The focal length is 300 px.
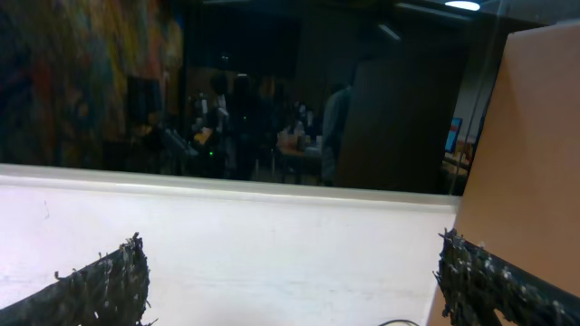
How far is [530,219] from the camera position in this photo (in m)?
0.54

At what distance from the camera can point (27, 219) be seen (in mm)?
569

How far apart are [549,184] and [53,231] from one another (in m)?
0.94

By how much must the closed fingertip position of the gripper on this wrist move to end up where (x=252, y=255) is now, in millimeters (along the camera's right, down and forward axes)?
(-79, 179, 574)

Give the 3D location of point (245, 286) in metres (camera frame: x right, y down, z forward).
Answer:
(-0.098, 0.292, 0.686)

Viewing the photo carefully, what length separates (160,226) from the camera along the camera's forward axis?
2.023 ft

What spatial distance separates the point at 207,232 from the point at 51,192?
307mm

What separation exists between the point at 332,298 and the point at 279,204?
0.969 ft

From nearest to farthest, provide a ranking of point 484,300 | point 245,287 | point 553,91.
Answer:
point 484,300 < point 553,91 < point 245,287

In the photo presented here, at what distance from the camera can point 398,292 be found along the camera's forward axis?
76.5 cm

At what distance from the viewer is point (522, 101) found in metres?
0.56

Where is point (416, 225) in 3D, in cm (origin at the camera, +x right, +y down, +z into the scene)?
(31.7, 15.5, 71.8)

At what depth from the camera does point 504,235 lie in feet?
1.94

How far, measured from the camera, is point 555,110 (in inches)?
19.89

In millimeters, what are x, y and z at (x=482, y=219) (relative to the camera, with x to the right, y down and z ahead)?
(432, 128, 644)

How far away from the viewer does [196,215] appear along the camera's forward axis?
0.62 m

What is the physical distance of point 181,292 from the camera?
66.3 cm

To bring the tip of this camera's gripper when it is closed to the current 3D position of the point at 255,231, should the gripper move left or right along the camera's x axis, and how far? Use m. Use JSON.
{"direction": "left", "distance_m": 0.071}

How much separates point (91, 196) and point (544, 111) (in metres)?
0.87

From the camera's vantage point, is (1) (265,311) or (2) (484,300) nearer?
(2) (484,300)

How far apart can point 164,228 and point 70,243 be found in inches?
7.36

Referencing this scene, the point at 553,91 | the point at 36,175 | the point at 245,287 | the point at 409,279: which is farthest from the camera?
the point at 409,279

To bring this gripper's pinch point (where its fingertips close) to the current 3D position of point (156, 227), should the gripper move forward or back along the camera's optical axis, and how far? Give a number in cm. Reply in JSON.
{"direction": "forward", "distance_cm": 52.1}

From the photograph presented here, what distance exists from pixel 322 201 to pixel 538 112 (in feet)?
1.45

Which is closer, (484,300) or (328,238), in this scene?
(484,300)

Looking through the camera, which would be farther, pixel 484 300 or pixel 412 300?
pixel 412 300

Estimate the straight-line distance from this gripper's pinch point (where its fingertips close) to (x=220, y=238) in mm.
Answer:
585
